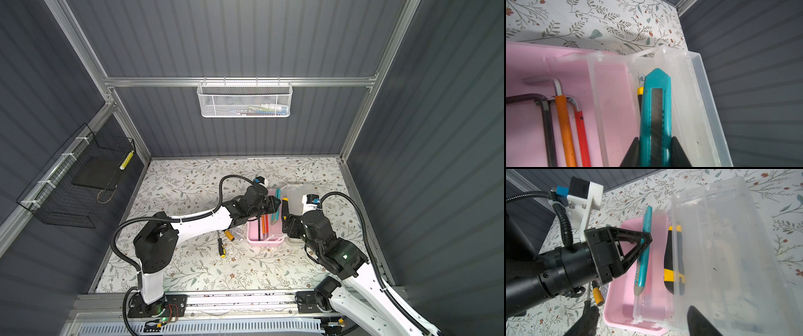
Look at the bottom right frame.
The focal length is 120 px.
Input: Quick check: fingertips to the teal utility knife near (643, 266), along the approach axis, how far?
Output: 11.4 centimetres ahead.
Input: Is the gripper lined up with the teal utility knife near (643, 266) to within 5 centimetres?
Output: Yes
